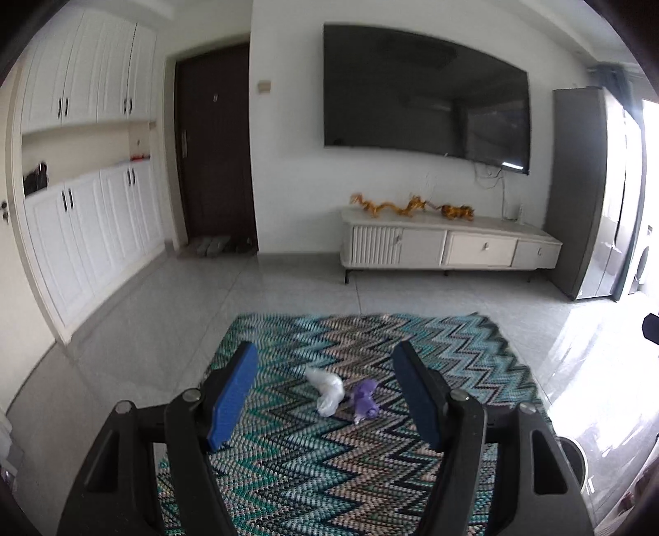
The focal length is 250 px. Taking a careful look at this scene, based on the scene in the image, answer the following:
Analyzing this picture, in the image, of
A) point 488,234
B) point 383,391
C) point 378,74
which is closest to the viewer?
point 383,391

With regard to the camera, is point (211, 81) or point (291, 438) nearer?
point (291, 438)

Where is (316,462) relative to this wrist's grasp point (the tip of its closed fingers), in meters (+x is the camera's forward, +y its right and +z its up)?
(0.123, -0.012, -0.196)

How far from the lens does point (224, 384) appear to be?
0.082m

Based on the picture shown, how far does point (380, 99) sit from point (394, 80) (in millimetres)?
169

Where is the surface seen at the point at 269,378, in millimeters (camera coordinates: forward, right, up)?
(378, -90, -162)

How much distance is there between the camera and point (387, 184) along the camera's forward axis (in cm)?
153.0

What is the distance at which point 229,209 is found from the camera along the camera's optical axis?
2.215 meters

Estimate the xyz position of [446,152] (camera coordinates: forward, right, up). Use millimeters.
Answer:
(1375, 787, 813)

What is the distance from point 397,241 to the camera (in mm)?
1424

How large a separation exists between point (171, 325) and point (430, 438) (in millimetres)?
1456

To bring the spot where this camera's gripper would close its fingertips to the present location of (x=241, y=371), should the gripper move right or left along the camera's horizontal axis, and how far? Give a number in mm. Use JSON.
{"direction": "left", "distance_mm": 34}

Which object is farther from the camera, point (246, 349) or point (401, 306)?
point (401, 306)

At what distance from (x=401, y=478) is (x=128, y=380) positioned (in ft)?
3.932

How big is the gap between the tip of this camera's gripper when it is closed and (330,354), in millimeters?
313

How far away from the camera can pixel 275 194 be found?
1.600 meters

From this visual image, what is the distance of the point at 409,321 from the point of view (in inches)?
19.47

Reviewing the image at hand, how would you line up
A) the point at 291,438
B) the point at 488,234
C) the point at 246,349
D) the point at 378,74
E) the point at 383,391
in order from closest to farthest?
the point at 246,349, the point at 291,438, the point at 383,391, the point at 378,74, the point at 488,234

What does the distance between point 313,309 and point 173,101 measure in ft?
7.739

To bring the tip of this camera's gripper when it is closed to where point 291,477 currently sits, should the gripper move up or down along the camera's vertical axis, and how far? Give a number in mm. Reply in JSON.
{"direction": "down", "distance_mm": 208}

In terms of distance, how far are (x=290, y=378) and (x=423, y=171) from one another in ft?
5.116

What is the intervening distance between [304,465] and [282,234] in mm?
1597

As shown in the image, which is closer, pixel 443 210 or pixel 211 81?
pixel 443 210

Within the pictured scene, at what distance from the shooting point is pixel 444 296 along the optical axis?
143.4cm

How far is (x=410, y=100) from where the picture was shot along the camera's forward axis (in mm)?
1216

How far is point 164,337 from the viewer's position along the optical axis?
3.666ft

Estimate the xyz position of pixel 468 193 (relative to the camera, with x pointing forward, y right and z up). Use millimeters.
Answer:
(1542, 1026, 602)
